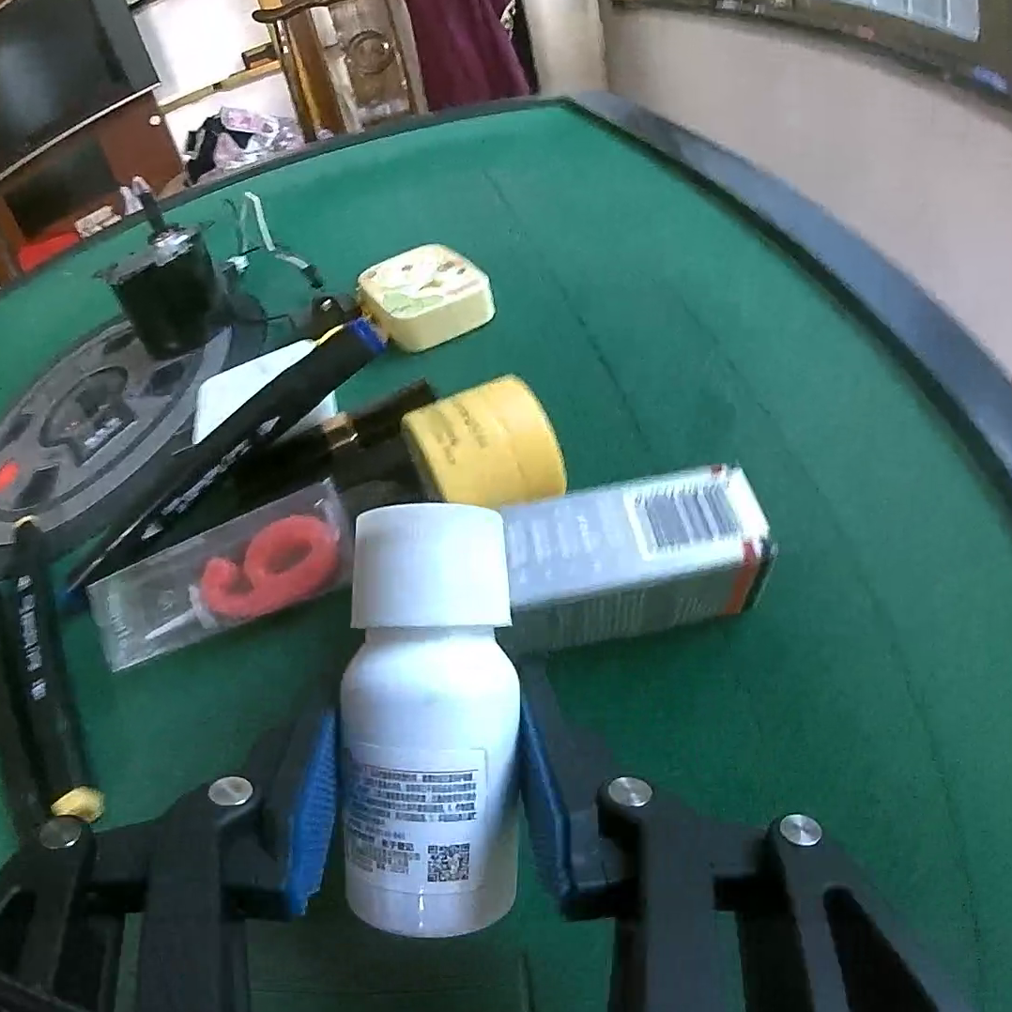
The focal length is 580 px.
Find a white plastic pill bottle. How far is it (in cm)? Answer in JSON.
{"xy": [430, 721], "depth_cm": 9.0}
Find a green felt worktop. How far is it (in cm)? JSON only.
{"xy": [785, 721], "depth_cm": 11.6}
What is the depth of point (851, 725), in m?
0.110
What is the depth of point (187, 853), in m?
0.064
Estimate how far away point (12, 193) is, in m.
1.558
